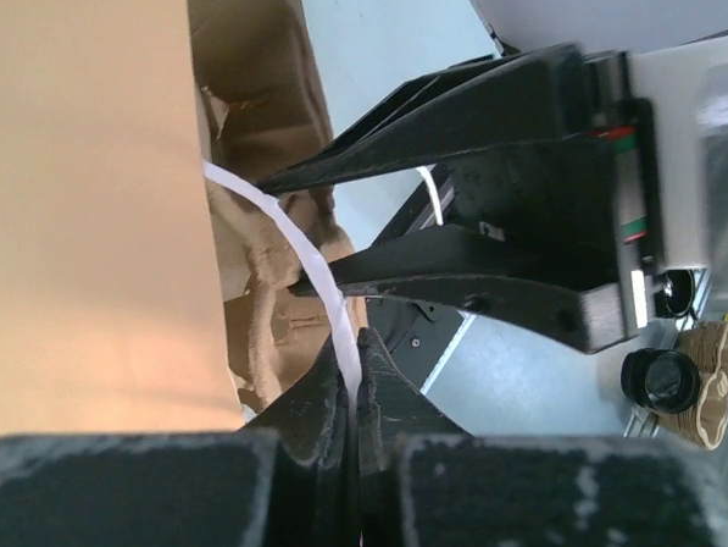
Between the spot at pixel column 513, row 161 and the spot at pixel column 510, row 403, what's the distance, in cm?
54.3 cm
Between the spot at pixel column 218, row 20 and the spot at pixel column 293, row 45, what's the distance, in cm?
3.0 cm
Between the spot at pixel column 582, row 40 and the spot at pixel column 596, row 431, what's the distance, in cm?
54.5 cm
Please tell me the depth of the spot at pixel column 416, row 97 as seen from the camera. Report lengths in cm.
19.2 cm
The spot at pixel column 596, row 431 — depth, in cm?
76.8 cm
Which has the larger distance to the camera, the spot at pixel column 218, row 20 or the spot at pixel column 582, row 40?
the spot at pixel column 582, row 40
